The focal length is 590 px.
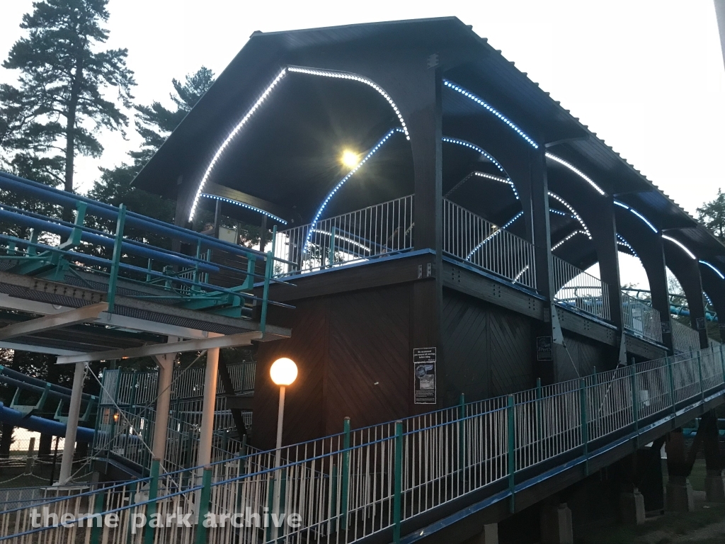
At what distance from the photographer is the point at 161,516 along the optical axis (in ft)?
20.6

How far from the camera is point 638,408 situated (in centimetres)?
1144

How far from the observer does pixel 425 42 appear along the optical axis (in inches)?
402

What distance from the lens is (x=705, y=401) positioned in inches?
573

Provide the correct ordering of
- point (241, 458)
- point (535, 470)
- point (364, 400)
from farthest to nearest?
1. point (364, 400)
2. point (535, 470)
3. point (241, 458)

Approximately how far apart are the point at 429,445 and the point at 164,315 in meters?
4.23

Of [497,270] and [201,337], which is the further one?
[497,270]

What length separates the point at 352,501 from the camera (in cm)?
703

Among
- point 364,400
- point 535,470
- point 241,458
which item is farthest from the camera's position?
point 364,400

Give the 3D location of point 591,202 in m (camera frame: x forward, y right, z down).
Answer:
(15.84, 6.15, -1.85)

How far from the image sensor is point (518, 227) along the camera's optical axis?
2105 cm

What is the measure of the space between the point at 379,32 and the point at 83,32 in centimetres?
2712

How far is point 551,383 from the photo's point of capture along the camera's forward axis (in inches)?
462

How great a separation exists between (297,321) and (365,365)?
215 cm

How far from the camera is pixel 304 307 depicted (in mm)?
11906

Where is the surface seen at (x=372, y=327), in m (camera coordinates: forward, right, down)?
(10.45, 0.17, 0.99)

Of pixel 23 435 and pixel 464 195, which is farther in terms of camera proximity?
pixel 23 435

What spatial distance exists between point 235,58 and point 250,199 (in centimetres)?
479

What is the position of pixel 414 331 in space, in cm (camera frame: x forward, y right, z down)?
(949, 84, 96)

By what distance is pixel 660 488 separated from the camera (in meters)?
15.5

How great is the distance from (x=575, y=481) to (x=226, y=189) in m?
11.2

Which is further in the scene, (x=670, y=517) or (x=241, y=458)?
(x=670, y=517)

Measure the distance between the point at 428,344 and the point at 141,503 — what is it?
496 cm
